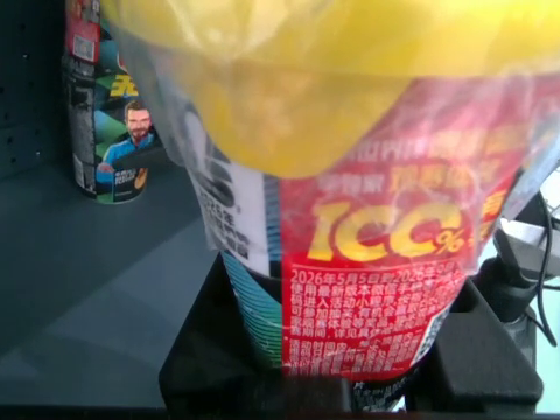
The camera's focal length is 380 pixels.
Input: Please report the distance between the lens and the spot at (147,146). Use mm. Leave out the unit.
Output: 365
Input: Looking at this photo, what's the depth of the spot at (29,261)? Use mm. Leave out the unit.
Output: 312
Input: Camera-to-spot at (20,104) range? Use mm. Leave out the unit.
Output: 342
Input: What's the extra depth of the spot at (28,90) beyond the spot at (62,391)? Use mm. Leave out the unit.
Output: 87
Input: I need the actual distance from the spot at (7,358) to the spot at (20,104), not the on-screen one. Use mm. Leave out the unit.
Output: 214
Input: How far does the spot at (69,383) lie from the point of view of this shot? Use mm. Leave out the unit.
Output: 258
